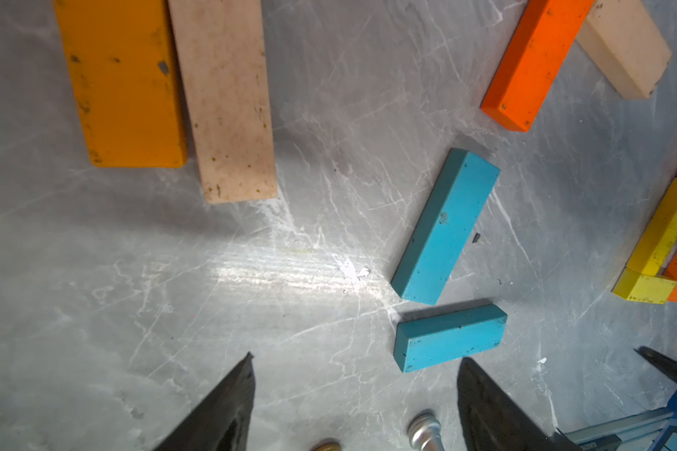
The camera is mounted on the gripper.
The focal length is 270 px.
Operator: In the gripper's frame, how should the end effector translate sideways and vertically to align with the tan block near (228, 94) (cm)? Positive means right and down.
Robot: (-4.9, -8.2)
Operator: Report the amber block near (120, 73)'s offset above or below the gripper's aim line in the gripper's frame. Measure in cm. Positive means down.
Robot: -8.9
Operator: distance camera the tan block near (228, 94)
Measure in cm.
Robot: 10.2
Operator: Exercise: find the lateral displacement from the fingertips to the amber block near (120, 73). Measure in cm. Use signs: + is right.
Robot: -7.9
